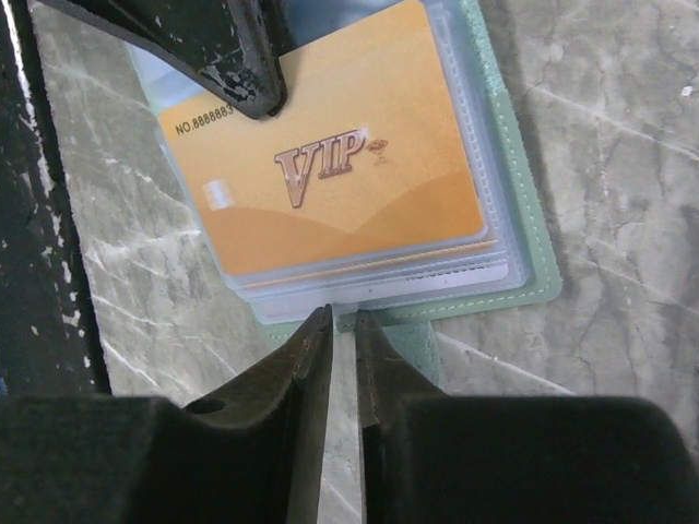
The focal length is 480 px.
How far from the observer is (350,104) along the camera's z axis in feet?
0.373

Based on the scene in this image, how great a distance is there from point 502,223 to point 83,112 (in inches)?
5.99

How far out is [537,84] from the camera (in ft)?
0.402

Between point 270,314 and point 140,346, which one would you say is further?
point 140,346

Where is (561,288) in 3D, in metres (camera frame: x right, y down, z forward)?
(0.062, 0.008, 0.137)

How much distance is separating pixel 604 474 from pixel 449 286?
0.111m

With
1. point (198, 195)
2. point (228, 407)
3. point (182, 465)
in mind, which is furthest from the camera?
point (198, 195)

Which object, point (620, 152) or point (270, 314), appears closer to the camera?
point (620, 152)

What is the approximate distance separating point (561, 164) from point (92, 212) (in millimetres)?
169

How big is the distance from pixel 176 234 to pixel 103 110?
0.050m

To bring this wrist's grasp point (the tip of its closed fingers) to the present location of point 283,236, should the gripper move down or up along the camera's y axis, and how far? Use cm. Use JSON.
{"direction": "up", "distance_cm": 2.5}

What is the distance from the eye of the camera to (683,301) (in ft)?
0.418

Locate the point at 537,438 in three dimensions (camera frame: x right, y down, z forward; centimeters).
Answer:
(1.3, 1.2, 3.1)

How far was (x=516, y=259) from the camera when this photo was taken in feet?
0.428

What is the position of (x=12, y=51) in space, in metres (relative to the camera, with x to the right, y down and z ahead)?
(-0.123, -0.077, 0.174)

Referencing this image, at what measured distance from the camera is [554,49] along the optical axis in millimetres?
119

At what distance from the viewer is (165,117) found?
0.135 metres

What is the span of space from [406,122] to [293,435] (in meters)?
0.074

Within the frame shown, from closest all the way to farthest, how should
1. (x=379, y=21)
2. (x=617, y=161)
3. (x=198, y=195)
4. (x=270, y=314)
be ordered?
(x=379, y=21) → (x=617, y=161) → (x=198, y=195) → (x=270, y=314)

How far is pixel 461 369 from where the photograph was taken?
0.156 m

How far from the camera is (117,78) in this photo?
164 mm

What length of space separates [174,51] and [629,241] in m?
0.126

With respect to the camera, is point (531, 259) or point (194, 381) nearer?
point (531, 259)

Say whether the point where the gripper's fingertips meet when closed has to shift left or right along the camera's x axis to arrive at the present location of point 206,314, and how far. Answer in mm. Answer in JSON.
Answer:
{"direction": "left", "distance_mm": 53}

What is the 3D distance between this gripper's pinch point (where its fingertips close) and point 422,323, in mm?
27

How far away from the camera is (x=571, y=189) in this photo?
12.8 cm

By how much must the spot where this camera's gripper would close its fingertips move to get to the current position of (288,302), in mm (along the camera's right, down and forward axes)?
(-18, -4, 9)
